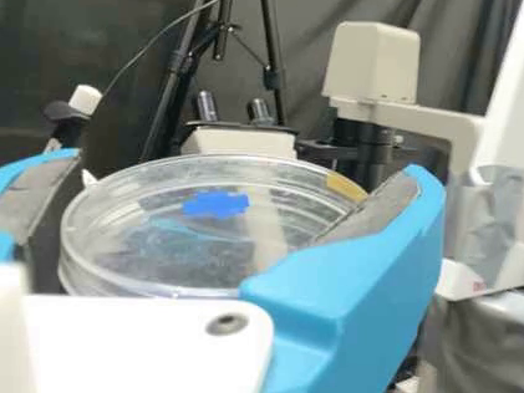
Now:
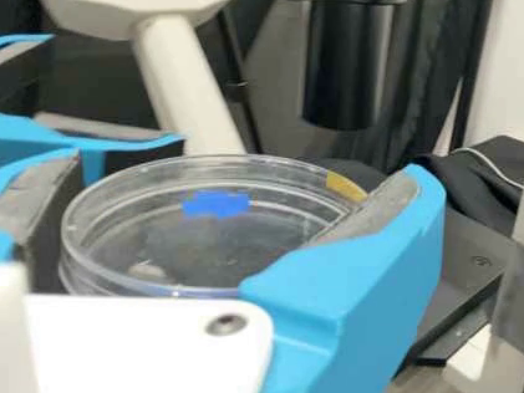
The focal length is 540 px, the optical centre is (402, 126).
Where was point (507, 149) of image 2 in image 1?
hidden
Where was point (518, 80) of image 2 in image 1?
out of view
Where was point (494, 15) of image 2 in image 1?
hidden
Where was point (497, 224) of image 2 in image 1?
hidden
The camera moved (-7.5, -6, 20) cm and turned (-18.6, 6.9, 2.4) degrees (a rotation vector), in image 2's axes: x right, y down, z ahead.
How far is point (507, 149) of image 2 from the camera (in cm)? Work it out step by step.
In image 1: hidden, so can't triangulate
Depth ~ 101.5 cm
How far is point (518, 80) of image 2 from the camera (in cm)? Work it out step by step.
In image 1: out of view, so can't triangulate
Depth ~ 105.4 cm
